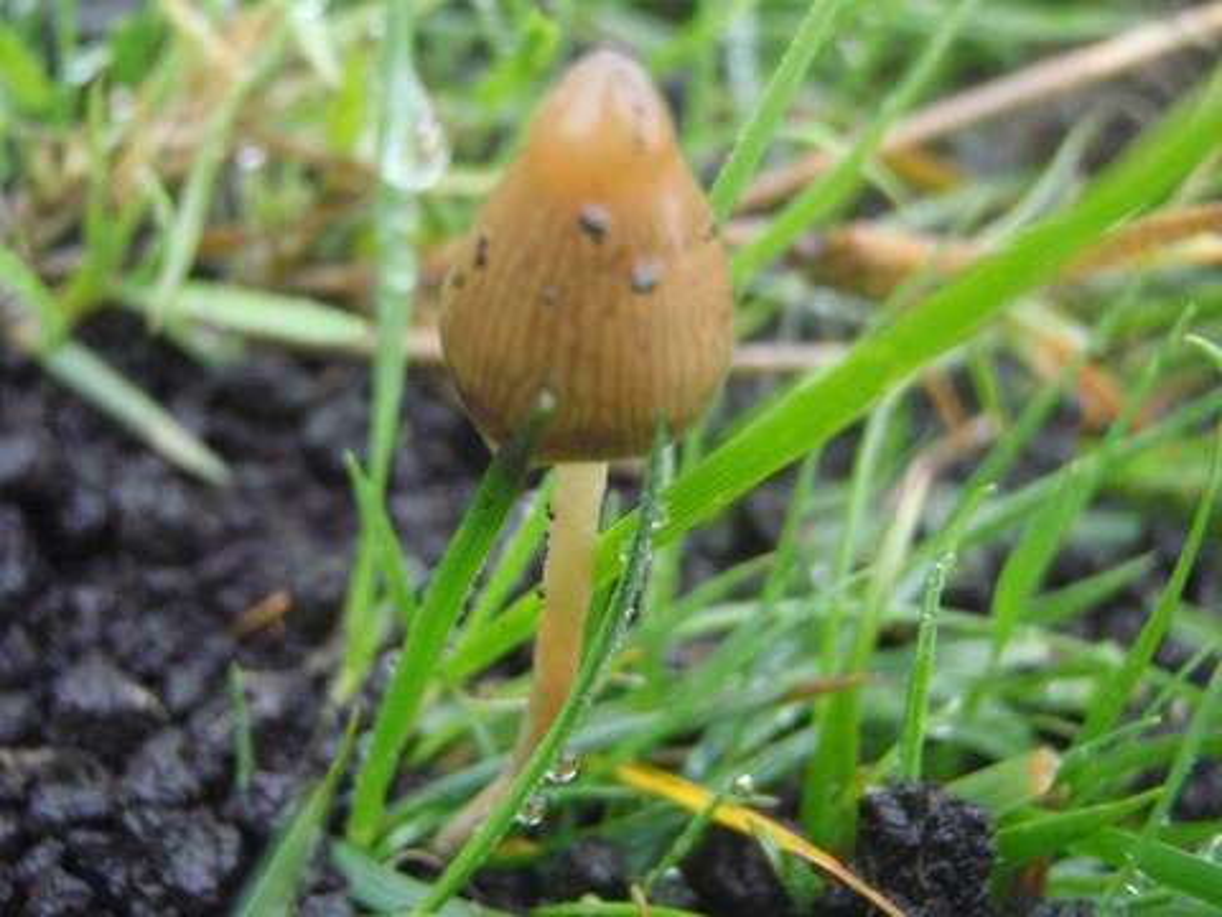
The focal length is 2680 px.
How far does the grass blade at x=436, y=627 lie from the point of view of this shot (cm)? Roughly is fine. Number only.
12

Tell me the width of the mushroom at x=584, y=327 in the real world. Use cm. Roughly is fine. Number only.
1

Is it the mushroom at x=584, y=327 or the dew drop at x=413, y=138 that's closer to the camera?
mushroom

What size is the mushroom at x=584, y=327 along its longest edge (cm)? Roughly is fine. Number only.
3

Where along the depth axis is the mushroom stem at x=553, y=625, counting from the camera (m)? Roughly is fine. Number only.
0.12

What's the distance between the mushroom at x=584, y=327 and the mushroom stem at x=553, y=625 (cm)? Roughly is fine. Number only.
2

